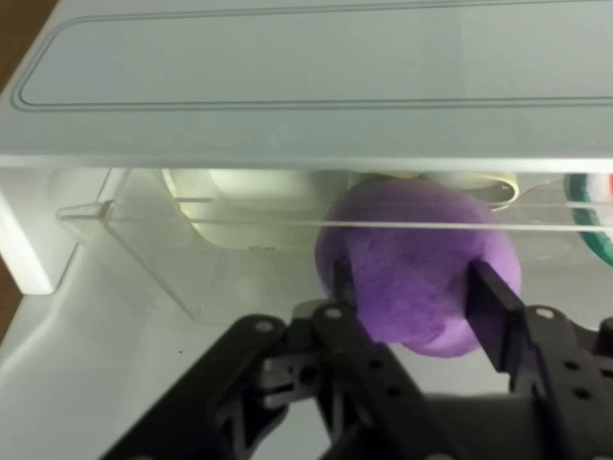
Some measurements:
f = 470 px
the spot at (48,317) z-depth: 208 mm
distance the spot at (456,138) to the spot at (48,317): 186 mm
3D dist the spot at (159,367) to the spot at (15,273): 101 mm
lens-to-spot at (159,367) distance: 269 mm
depth order the spot at (456,138) vs the spot at (15,273) - farther: the spot at (15,273)
the spot at (89,423) distance from viewpoint: 234 mm
